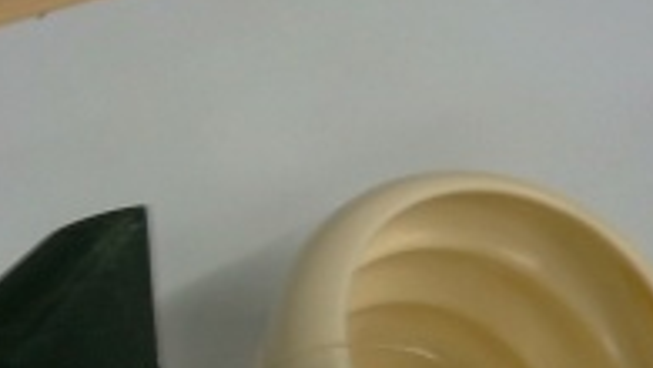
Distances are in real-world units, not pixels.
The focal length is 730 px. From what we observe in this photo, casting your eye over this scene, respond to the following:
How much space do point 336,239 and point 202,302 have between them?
0.104 meters

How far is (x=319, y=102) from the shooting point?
1.030ft

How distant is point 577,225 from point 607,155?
17.5 cm

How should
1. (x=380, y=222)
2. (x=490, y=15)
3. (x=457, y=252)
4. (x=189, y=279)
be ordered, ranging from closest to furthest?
(x=380, y=222), (x=457, y=252), (x=189, y=279), (x=490, y=15)

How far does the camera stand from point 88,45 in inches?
11.99

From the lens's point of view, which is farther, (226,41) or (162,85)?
(226,41)

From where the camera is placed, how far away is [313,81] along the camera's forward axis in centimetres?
32.0

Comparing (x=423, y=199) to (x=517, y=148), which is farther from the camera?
(x=517, y=148)

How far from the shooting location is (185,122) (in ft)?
0.958

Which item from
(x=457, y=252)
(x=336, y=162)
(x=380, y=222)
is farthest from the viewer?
(x=336, y=162)

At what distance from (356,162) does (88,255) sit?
0.721 ft

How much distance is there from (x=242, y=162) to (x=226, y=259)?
0.044 m

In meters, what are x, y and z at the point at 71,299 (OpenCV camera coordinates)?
(-0.026, 0.012, 0.075)

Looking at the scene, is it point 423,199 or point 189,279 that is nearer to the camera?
point 423,199

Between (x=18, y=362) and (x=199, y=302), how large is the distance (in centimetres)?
18.5

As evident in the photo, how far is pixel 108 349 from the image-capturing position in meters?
0.083

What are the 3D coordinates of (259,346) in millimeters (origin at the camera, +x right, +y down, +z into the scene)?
(-22, 54, 242)

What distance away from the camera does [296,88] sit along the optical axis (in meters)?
0.316

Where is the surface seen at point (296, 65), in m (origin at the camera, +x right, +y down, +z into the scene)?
(-0.013, -0.052, 0.324)

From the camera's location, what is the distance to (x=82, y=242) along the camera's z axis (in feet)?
0.285

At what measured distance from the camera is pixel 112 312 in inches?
3.31

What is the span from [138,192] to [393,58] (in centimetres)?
13.7

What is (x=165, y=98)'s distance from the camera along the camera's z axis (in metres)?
0.297
